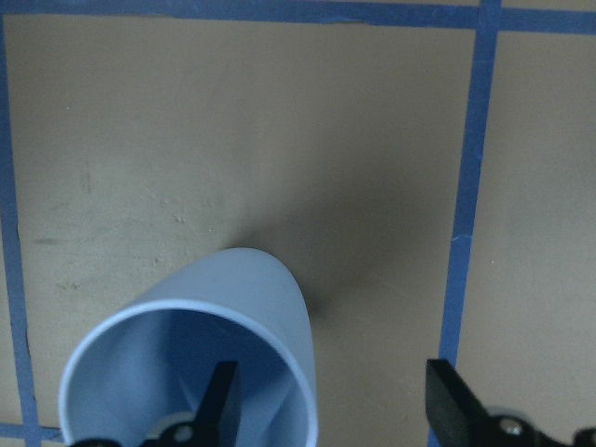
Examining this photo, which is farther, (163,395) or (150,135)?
(150,135)

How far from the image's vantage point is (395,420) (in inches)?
9.33

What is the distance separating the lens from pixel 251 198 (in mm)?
217

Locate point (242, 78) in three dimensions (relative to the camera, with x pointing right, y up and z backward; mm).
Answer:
(-26, 69, -206)

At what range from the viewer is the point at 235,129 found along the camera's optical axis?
21.1 cm

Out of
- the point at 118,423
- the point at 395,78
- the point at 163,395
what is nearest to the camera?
the point at 118,423

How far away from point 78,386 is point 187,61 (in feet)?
0.484

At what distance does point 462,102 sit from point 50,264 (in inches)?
8.86

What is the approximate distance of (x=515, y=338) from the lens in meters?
0.223

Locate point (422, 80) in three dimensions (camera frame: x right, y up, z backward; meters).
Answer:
(0.058, 0.066, -0.201)

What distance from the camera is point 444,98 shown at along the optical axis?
7.94 inches

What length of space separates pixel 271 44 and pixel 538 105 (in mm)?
127

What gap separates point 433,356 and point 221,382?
13.4 centimetres

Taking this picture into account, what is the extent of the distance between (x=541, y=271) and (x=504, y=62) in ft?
0.336

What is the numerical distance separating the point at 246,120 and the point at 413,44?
8.5cm

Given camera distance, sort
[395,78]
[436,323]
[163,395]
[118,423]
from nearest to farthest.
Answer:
[118,423] < [163,395] < [395,78] < [436,323]

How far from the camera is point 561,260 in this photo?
0.213 m

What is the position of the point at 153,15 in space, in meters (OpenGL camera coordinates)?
(-0.068, 0.097, -0.203)

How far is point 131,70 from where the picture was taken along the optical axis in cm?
20.9

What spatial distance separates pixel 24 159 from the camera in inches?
8.72

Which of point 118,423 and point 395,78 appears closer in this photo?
point 118,423

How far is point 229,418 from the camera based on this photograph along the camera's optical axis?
130 millimetres
